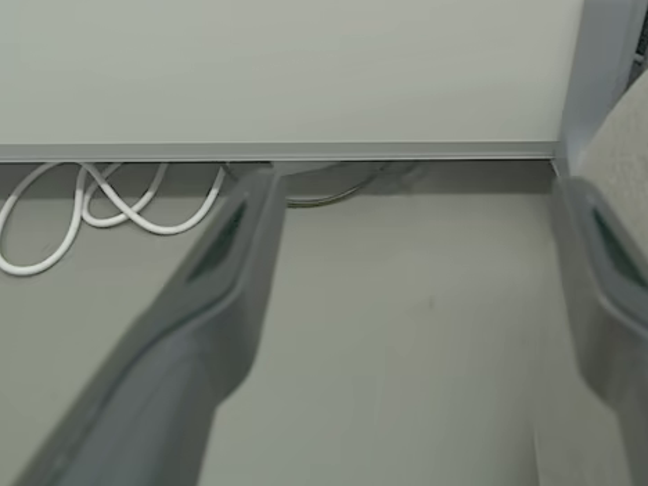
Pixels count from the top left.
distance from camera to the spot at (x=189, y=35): 0.535 m
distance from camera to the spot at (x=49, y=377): 0.548 m
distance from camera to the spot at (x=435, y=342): 0.543 m
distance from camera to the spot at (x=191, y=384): 0.078 m
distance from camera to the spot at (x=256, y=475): 0.481 m
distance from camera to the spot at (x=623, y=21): 0.494 m
